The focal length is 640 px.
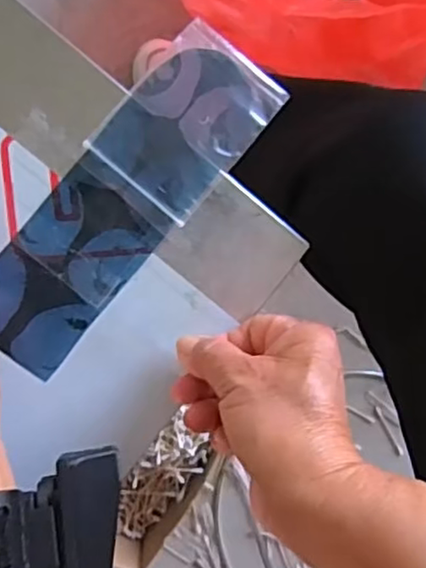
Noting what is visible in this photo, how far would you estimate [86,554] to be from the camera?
0.29 m

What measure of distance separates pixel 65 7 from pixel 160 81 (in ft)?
1.69

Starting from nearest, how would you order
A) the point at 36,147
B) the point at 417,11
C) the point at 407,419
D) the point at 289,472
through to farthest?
the point at 289,472, the point at 36,147, the point at 407,419, the point at 417,11

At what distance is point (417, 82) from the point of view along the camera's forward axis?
0.72 meters

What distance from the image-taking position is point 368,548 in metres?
0.25

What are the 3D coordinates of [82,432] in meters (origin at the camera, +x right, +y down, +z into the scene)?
(-0.069, 0.078, 0.353)

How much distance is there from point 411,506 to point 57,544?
0.482 ft

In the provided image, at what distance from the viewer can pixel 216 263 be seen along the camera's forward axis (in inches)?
13.78

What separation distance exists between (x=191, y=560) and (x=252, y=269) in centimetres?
59.7

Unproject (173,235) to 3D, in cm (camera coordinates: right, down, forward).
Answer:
(-2.1, -2.7, 34.6)

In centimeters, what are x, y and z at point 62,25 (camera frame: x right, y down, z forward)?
(-18.5, -31.9, 77.5)

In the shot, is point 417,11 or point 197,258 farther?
point 417,11

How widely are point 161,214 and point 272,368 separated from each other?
106mm

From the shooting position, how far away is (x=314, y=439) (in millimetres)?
270

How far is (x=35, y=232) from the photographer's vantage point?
338 mm

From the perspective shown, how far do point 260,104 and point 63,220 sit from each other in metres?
0.12

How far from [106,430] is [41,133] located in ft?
0.53

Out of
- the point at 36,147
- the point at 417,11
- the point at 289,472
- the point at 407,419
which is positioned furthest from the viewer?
the point at 417,11

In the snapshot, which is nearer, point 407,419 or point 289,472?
point 289,472

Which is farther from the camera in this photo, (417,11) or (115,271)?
(417,11)

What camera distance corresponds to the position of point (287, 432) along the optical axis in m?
0.27

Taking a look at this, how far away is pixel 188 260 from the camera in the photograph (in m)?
0.35

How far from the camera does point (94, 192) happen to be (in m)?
0.34
